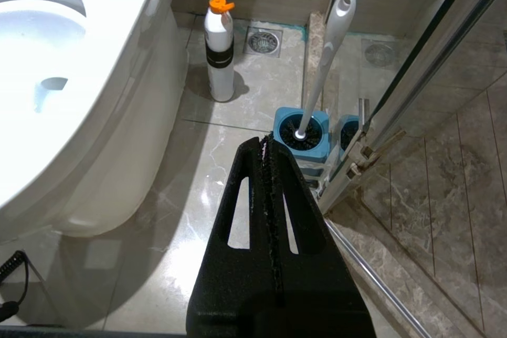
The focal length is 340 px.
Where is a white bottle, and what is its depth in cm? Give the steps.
Location: (219, 25)
Edge pixels: (206, 48), (233, 48)
Apparent span = 233 − 206 = 27 px
Physical span ≈ 5.4 cm
Distance from the camera = focal length × physical span / apparent span = 340 × 5.4 / 27 = 68.0 cm
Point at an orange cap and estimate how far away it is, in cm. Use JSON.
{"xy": [219, 4], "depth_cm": 59.8}
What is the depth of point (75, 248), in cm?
69.8
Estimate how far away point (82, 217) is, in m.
0.607
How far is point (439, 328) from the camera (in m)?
0.583
